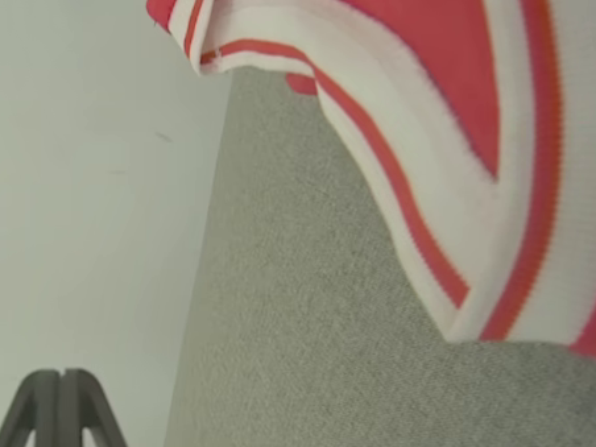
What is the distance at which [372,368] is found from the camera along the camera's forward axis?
0.240 meters

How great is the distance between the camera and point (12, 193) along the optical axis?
0.508 metres

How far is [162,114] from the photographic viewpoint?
0.543m

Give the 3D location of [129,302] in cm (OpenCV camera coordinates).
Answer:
(-14.7, 7.0, 58.0)

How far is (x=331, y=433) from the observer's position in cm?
26.1

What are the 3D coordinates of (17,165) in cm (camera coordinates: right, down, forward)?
(-22.2, -5.2, 50.5)

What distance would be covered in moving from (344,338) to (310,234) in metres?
0.054

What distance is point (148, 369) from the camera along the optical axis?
0.603 metres

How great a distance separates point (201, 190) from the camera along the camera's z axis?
0.573 meters

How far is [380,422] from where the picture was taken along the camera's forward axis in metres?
0.233

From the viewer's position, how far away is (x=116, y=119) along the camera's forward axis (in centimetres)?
52.9

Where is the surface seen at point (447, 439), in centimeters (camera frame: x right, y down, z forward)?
(4.3, 6.3, 20.3)

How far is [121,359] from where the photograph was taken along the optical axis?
590mm

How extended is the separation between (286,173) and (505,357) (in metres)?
0.162

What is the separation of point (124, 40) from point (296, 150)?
259mm
